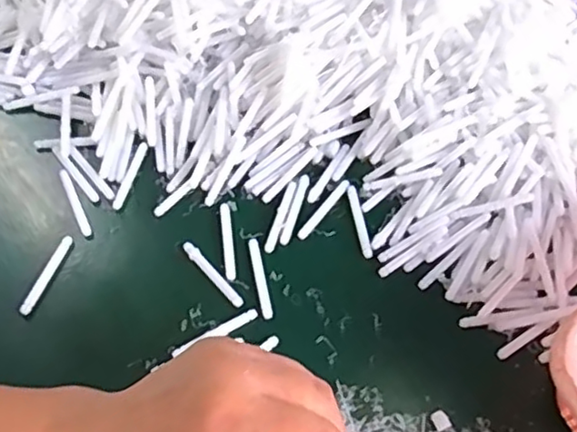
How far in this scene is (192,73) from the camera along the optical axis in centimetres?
51.3

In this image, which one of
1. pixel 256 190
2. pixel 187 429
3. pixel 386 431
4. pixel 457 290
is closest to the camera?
pixel 187 429

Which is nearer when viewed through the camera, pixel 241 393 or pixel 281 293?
pixel 241 393

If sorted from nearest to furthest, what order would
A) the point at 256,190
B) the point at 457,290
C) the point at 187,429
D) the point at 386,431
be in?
the point at 187,429 < the point at 386,431 < the point at 457,290 < the point at 256,190

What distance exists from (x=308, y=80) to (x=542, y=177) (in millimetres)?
192

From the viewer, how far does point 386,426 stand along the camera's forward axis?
38.8 centimetres

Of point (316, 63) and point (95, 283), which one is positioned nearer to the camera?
point (95, 283)

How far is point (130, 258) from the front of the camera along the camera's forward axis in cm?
44.5

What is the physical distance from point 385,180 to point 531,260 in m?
0.118

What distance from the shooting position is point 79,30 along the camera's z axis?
1.688 ft

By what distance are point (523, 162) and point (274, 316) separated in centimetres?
21.4

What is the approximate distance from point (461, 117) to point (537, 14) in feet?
0.425

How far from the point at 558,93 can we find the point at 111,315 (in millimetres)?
368

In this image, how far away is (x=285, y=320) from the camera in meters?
0.424

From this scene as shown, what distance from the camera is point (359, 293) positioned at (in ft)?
1.435

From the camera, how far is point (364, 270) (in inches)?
17.52

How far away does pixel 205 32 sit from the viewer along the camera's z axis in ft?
1.698

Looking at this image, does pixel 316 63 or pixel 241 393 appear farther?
pixel 316 63

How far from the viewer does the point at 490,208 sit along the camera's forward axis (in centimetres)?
45.7

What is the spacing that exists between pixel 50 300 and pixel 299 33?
0.274 meters

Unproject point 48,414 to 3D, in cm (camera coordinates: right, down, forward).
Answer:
(-10.8, 8.9, 29.3)

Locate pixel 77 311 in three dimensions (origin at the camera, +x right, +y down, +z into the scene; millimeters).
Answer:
(-138, 63, 427)

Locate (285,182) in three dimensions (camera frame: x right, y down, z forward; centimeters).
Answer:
(-0.2, -2.5, 47.7)
